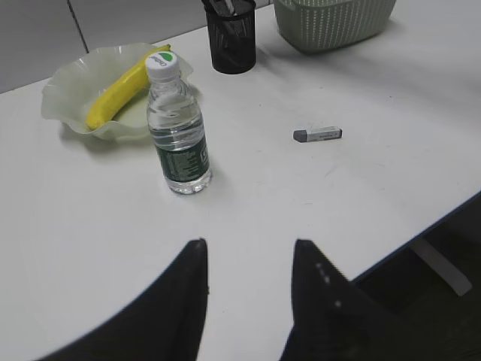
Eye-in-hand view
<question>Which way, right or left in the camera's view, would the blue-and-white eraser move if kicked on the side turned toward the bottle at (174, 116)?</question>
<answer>Right.</answer>
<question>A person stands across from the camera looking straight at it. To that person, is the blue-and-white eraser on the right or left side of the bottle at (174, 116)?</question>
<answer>Left.</answer>
